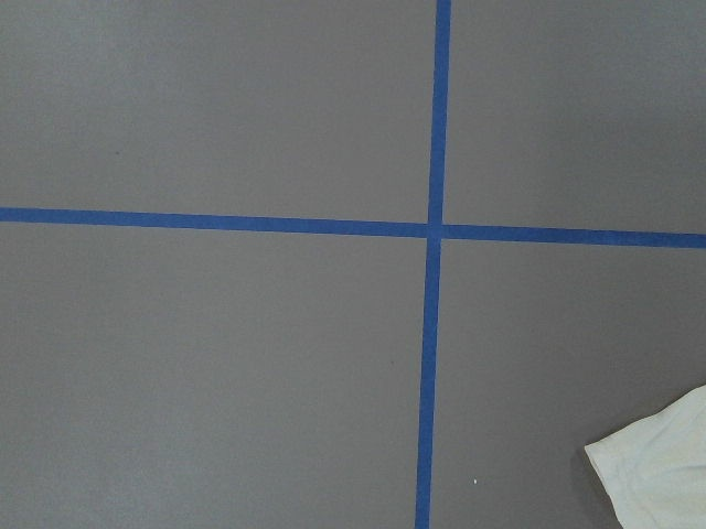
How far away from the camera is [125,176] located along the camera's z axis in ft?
1.182

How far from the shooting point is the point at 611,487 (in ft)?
1.120

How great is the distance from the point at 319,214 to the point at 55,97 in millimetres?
204

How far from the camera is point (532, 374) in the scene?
351 millimetres

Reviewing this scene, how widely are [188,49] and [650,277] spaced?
13.94 inches

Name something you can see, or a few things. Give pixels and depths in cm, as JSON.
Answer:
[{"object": "cuffs", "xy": [662, 464], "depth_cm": 34.4}]

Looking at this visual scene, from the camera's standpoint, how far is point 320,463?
358mm

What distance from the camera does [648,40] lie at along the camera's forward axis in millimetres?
345

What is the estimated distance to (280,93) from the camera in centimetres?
35.5

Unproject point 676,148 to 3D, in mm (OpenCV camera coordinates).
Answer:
(218, -81, 345)

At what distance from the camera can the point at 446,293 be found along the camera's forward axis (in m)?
0.353

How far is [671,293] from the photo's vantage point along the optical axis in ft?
1.138

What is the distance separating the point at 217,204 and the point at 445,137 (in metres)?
0.164

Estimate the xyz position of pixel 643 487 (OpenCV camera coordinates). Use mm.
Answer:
(196, 149, 344)

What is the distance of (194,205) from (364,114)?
134 mm
